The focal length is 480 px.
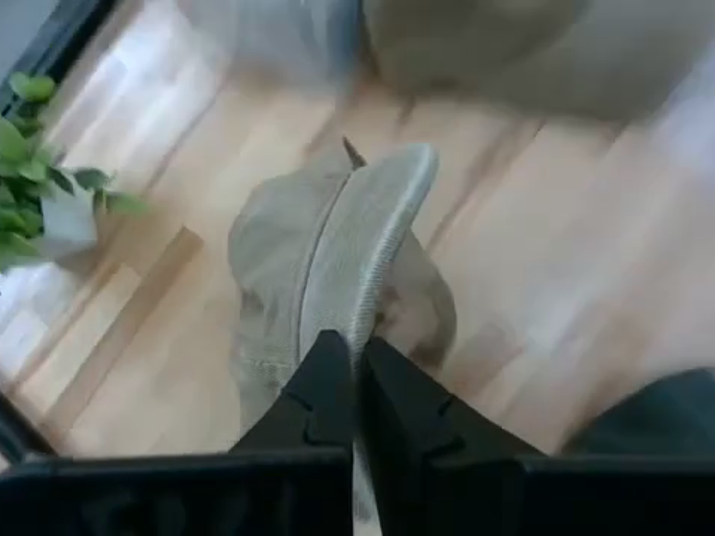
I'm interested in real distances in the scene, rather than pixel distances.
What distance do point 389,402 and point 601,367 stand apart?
0.293m

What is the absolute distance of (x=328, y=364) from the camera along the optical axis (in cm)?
8.8

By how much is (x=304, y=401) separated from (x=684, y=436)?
28.4cm

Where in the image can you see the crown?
(280, 283)

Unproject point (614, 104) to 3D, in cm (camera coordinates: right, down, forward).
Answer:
(15.9, -10.2, 31.5)

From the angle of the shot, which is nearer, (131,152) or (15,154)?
(15,154)

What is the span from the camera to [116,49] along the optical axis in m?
0.402

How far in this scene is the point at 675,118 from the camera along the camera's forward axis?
0.343 m

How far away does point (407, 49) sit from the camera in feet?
1.053

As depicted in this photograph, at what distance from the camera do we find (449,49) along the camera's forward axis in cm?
31.6

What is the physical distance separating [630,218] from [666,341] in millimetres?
83

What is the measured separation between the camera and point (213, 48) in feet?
1.285

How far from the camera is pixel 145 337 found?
14.15 inches

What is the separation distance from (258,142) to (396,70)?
0.386 feet

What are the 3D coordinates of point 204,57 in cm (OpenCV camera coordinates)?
(-12.7, -17.5, 39.1)

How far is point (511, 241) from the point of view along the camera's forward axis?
1.121 ft
